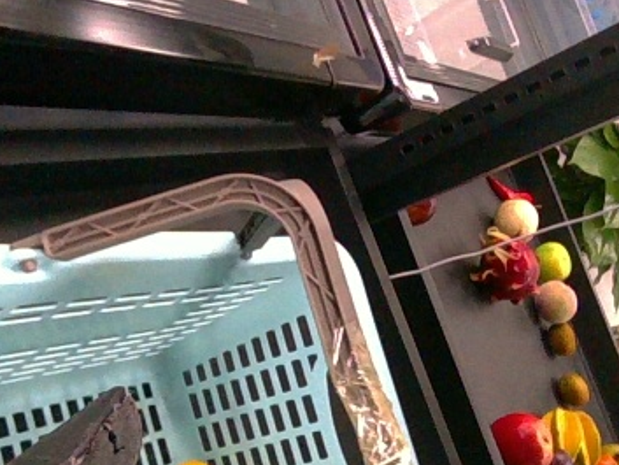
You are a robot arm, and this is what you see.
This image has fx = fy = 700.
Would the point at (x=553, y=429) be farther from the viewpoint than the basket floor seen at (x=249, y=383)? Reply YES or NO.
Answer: YES
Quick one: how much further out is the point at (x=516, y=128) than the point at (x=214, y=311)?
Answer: 8.1 inches
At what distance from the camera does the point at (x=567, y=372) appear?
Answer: 54.5 inches
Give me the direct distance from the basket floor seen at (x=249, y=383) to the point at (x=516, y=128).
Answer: 15.3 inches
